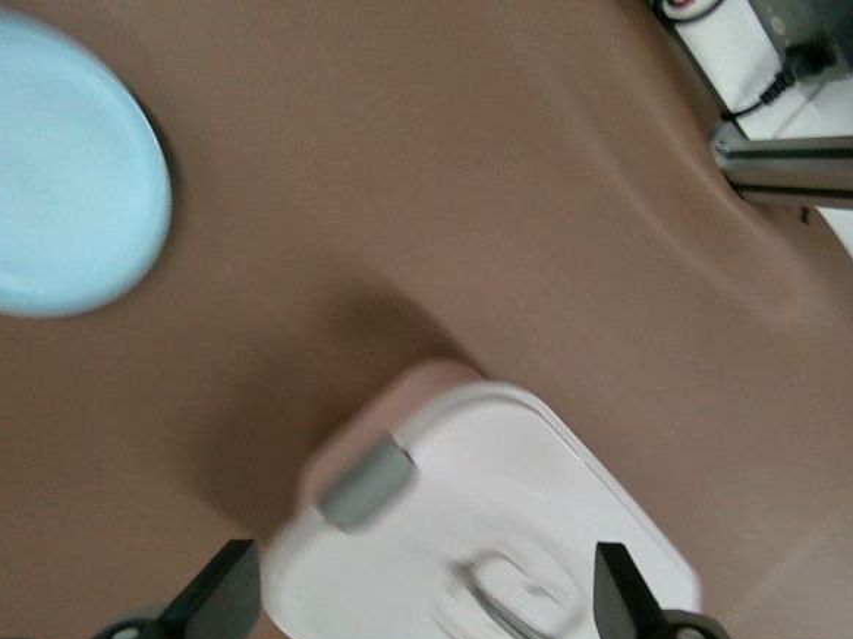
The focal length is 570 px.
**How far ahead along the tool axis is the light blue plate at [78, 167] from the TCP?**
about 0.244 m

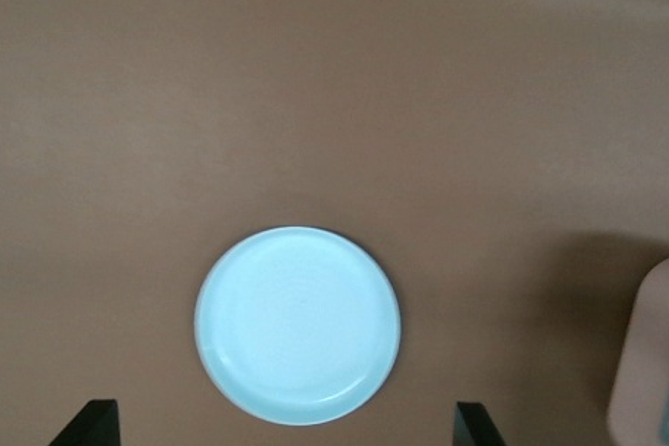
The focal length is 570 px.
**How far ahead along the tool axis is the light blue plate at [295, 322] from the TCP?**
about 0.365 m

